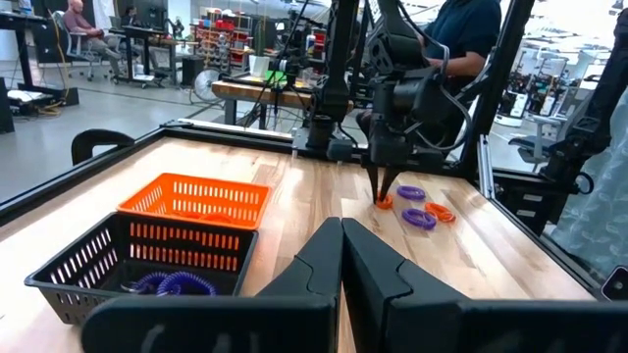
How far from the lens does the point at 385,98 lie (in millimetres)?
484

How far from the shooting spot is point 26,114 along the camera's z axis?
2634 millimetres

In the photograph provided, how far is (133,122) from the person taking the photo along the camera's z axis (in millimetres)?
2883

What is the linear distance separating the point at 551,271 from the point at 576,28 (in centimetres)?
363.1

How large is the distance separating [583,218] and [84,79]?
4857 mm

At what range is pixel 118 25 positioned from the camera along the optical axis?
3.381 metres

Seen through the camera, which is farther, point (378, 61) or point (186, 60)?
point (186, 60)

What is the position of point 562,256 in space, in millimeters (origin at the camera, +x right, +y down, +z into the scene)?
(380, 118, 485)

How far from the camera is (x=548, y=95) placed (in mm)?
3268

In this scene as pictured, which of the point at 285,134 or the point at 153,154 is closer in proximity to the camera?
the point at 153,154

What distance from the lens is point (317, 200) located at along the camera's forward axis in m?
0.556

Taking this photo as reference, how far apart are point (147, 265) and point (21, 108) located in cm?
326.4

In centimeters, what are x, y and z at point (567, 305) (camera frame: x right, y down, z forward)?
(2.9, 1.4, 3.6)

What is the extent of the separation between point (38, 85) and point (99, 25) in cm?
94.4

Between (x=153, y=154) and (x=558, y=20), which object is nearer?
(x=153, y=154)

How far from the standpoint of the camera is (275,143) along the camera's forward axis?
2.522 ft

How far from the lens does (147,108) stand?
131.53 inches

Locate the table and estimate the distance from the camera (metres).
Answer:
(329,196), 0.575 metres
